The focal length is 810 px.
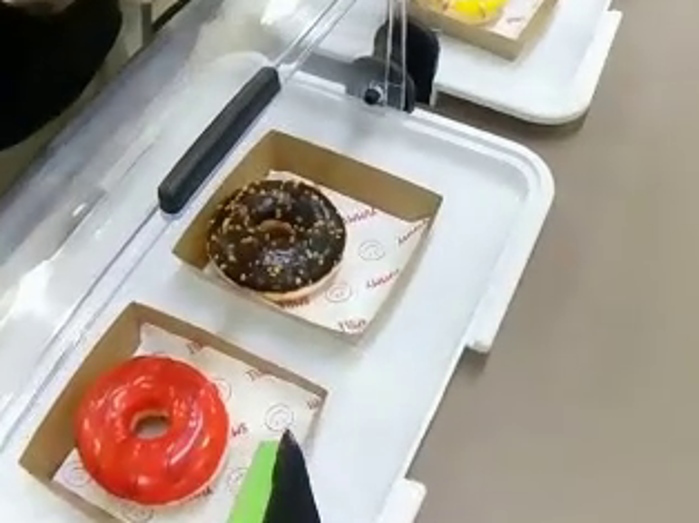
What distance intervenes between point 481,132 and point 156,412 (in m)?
0.321

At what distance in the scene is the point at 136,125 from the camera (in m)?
0.387

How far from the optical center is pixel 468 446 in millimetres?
486

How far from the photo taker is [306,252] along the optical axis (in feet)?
1.741

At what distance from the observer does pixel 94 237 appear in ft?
1.109

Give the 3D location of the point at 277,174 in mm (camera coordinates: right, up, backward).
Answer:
(-54, 63, -593)

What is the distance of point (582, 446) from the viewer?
0.485m

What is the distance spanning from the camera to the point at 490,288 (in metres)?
0.524

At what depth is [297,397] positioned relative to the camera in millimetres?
488

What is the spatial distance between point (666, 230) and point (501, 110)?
0.535 ft

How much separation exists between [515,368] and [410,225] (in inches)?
5.02

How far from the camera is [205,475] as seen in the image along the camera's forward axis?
442mm

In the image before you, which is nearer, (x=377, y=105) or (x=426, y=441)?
(x=426, y=441)

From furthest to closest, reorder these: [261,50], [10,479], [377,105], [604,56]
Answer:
1. [604,56]
2. [377,105]
3. [10,479]
4. [261,50]

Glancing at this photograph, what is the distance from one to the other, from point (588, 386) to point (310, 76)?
32.8 cm

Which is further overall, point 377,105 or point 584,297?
point 377,105

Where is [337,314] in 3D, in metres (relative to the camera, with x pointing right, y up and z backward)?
(-0.008, -0.035, -0.527)
